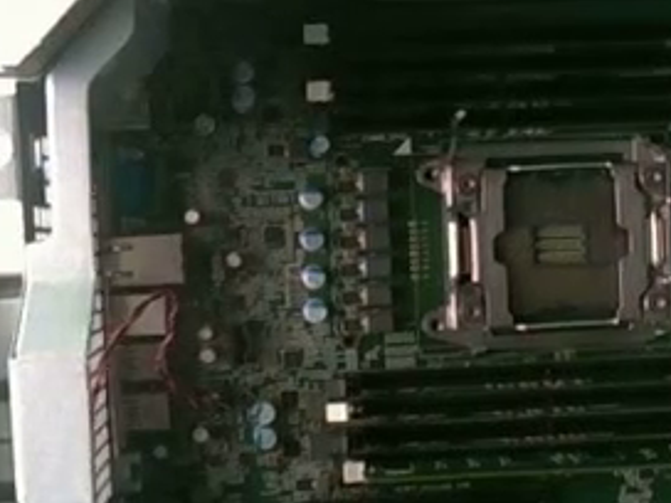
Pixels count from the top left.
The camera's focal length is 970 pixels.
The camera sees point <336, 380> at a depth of 34.5 centimeters.
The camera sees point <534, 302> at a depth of 36.2 centimeters.
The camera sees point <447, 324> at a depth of 36.1 centimeters.
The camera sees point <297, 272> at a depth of 35.8 centimeters.
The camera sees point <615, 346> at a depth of 36.5 centimeters.
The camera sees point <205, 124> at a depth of 35.6 centimeters.
